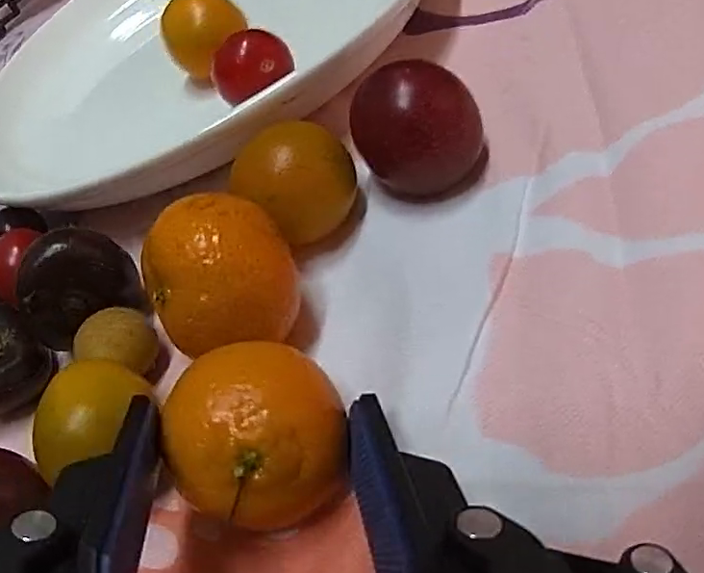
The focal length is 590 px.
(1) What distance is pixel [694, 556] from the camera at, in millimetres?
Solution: 90 mm
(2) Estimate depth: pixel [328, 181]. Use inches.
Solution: 6.1 in
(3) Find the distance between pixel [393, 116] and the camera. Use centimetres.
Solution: 15.2 cm
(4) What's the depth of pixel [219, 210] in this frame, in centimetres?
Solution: 13.4 cm
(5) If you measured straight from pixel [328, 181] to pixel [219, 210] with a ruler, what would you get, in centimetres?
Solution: 3.3 cm
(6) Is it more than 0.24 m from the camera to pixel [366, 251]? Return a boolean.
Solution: false
